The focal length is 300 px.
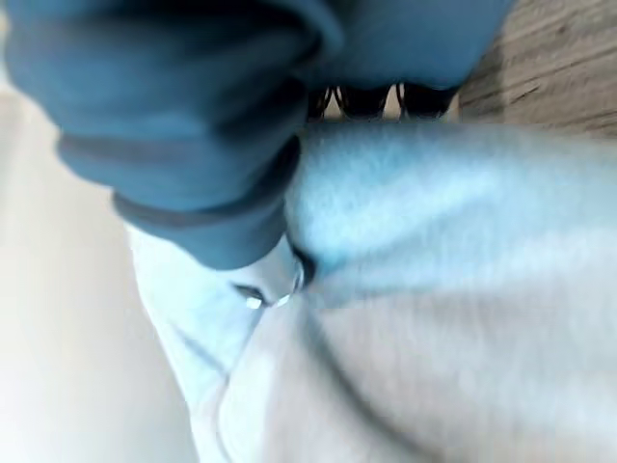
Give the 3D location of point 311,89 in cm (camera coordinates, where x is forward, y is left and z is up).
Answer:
(6.1, -0.3, 3.2)

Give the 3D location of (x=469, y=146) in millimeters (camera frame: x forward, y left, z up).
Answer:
(76, -44, 25)

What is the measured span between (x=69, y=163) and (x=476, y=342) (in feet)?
0.296

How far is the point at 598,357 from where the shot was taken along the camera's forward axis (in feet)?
0.205

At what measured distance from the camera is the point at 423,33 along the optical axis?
5.4 centimetres

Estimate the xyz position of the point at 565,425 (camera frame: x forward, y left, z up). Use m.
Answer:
(0.060, -0.054, -0.036)

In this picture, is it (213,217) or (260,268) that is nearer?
(213,217)

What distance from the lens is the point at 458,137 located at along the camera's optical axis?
0.252 feet

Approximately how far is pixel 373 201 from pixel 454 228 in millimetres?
21

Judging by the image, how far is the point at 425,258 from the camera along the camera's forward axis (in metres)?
0.080

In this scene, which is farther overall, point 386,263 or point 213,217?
point 386,263

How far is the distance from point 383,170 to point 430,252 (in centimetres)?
2.5

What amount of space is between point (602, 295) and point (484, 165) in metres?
0.039

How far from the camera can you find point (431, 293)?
0.079m

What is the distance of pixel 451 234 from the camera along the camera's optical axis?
0.078 m

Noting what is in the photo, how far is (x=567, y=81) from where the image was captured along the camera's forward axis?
290 millimetres

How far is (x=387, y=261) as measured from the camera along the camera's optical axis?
8.3cm

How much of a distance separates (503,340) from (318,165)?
0.195 feet

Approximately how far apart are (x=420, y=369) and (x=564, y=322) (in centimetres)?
3.3

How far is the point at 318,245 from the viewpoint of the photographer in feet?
0.273
